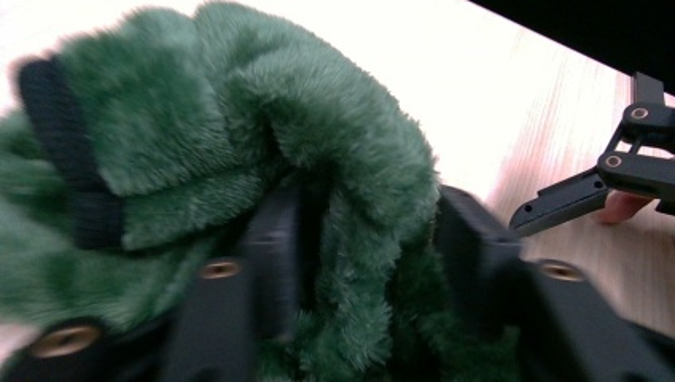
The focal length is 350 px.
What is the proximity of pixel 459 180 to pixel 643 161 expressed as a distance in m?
0.075

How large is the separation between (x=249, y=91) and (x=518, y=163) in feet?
0.570

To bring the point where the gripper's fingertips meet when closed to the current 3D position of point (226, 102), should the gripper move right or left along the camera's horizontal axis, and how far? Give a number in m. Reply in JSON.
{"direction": "left", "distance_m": 0.036}

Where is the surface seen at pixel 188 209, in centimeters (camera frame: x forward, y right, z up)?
(9.6, -4.1, -0.5)

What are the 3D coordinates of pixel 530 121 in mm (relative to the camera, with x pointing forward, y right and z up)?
(222, 125, 45)

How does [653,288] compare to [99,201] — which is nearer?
[99,201]

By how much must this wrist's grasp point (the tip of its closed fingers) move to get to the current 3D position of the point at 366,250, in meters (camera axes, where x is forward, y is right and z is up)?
(-0.029, -0.002, -0.007)

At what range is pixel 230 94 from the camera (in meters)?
0.083

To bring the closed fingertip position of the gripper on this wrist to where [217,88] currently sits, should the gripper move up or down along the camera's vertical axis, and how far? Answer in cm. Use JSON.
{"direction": "up", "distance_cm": 3.3}

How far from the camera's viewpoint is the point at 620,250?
0.587 feet

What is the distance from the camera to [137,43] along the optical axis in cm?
9.7

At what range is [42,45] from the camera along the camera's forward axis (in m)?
0.187

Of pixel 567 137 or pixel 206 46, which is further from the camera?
pixel 567 137

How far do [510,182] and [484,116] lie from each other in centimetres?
4.9

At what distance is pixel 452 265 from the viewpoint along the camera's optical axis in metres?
0.085

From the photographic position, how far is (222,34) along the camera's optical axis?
0.284 feet

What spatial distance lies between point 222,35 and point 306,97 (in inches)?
1.11

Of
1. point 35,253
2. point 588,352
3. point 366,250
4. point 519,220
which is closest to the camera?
point 588,352

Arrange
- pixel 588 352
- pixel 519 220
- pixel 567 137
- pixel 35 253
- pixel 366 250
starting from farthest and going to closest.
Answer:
pixel 567 137
pixel 519 220
pixel 35 253
pixel 366 250
pixel 588 352

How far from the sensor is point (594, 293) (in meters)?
0.060

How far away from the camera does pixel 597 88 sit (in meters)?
0.255

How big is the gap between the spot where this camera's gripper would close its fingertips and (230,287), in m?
0.060

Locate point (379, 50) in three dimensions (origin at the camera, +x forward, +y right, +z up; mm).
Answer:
(235, 29, 96)

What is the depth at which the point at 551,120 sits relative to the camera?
0.227 metres

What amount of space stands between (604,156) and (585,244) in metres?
0.058

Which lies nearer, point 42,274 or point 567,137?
point 42,274
